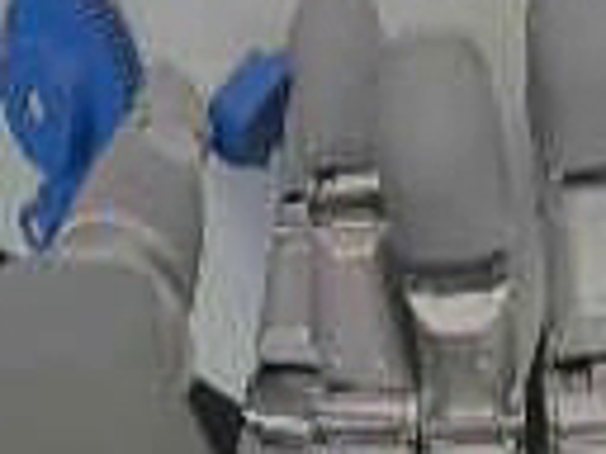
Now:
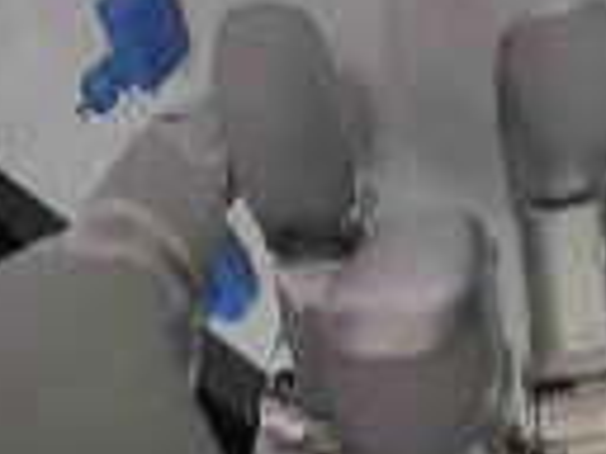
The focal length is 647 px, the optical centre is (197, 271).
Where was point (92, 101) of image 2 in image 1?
out of view
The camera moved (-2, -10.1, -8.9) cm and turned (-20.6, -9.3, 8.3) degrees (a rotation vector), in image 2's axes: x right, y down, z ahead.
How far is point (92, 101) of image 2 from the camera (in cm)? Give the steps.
In image 1: out of view, so can't triangulate
Estimated depth ≈ 21.0 cm
